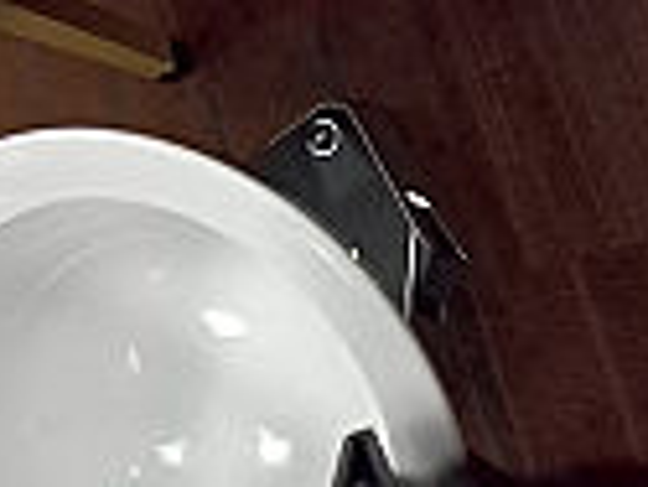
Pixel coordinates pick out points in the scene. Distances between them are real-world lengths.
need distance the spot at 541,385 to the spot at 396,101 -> Roughly 60.2 cm
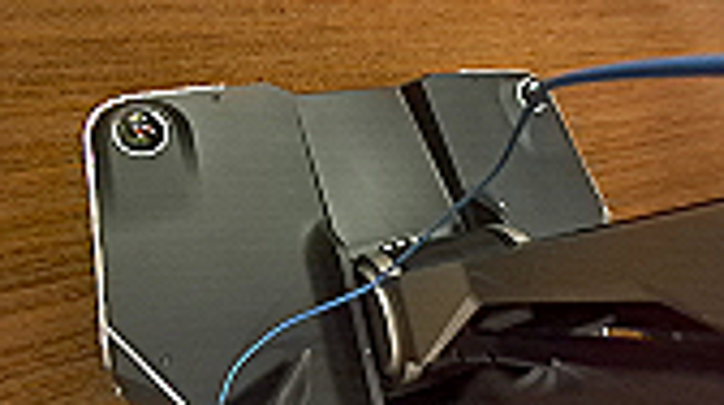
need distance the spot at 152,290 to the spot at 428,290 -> Roughly 25.8 cm
